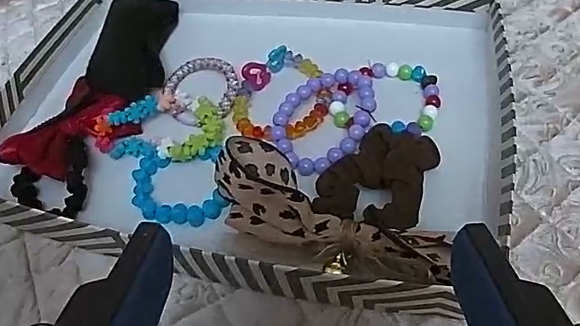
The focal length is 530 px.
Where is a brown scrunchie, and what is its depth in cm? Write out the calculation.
Location: (391, 162)
Edge pixels: (333, 163), (423, 187)
Size in pixels = √((423 − 333)² + (187 − 163)²) = 93 px
Actual size ≈ 4.8 cm
Depth = focal length × actual size ÷ size in pixels = 530 × 4.8 ÷ 93 = 27.4 cm
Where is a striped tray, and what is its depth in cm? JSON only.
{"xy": [292, 281], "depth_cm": 21.9}
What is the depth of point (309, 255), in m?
0.24
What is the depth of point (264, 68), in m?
0.34
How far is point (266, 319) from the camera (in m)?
0.23
